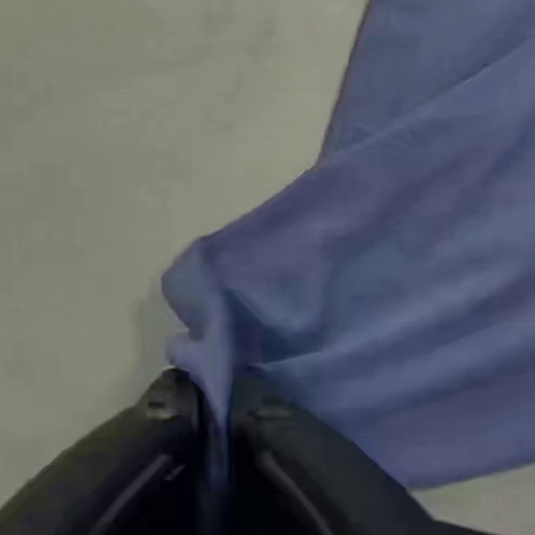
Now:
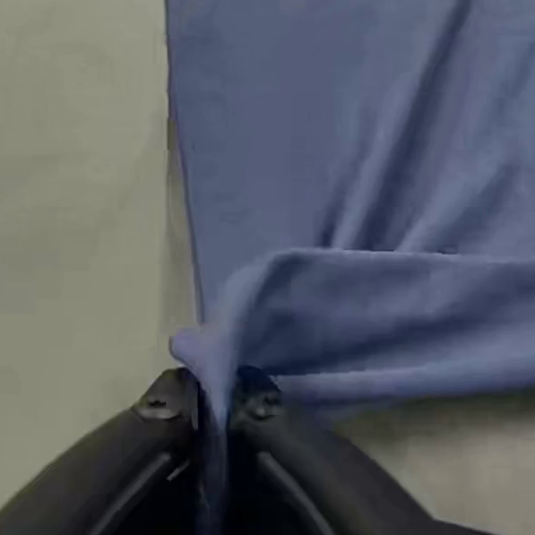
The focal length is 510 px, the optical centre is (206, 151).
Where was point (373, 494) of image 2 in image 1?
on the gripper
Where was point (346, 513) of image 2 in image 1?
on the gripper
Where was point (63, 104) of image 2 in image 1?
[97, 18]
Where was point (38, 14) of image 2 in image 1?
out of view
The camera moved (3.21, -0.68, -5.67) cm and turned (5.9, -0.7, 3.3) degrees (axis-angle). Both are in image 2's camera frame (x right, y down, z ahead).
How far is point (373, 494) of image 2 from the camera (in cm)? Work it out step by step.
Same point in image 1: it moves with the camera, so can't triangulate
Estimated depth ≈ 6.3 cm
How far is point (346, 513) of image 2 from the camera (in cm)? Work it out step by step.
Same point in image 1: it moves with the camera, so can't triangulate
Estimated depth ≈ 6.0 cm
